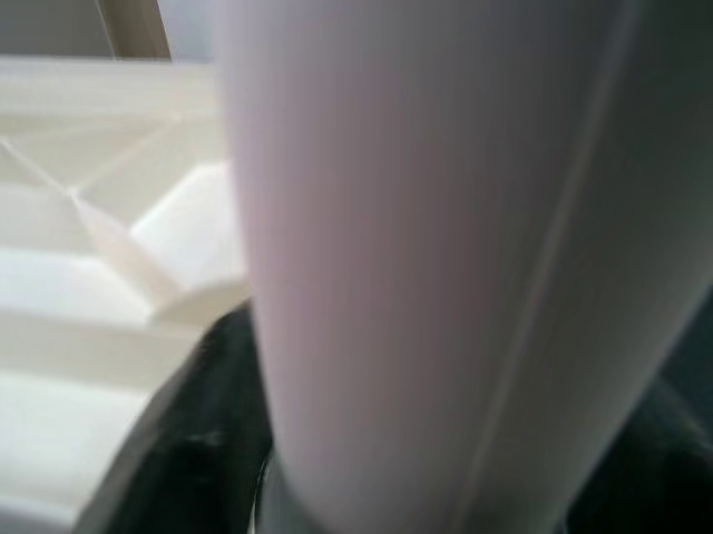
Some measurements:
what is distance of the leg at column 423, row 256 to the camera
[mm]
48mm
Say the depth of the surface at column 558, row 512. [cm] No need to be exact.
6cm
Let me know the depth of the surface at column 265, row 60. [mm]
49mm
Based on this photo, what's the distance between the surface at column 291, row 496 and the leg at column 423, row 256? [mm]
41mm
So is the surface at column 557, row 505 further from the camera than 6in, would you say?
no
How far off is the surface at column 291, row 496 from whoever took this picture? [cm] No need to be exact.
6cm
